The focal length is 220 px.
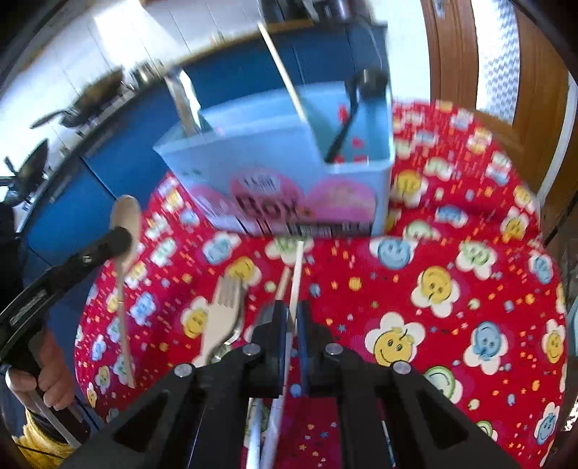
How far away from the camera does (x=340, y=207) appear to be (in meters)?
0.160

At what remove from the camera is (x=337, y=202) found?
0.157 m

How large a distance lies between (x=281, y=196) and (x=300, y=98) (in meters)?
0.083

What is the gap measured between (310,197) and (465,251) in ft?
0.441

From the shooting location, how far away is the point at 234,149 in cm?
13.3

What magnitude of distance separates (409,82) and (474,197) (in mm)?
1414

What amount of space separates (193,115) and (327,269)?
19.4cm

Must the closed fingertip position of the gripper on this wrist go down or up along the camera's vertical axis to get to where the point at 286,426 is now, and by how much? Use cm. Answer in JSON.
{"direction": "down", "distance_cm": 8.0}

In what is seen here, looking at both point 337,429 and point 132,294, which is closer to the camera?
point 337,429

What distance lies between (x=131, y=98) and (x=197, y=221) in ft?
1.765

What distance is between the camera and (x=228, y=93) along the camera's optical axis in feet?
1.975

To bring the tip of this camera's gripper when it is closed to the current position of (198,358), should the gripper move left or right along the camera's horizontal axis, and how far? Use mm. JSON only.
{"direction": "left", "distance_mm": 77}

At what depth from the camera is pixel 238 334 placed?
0.161m

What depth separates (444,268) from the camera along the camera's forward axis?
0.139 metres

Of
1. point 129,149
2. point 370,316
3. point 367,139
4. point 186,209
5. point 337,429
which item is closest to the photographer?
point 337,429

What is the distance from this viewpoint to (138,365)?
0.165m

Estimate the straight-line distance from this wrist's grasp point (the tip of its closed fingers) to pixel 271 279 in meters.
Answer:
0.055

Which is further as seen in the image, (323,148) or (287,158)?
(323,148)

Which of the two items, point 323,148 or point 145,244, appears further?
point 145,244

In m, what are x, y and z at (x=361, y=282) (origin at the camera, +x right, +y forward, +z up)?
(0.053, 0.157, -0.023)

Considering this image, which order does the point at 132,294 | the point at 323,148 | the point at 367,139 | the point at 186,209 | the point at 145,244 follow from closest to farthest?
the point at 367,139 < the point at 323,148 < the point at 132,294 < the point at 145,244 < the point at 186,209

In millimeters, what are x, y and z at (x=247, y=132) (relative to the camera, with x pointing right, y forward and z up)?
(-26, 119, 72)

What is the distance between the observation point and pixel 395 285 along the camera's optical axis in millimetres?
147

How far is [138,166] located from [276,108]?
25.01 inches

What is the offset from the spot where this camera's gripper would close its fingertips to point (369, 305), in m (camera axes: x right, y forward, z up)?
(0.055, 0.016, -0.002)

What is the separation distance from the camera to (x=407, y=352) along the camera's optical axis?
0.118 m

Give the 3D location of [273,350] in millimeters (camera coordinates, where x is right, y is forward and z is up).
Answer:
(-6, 80, -39)
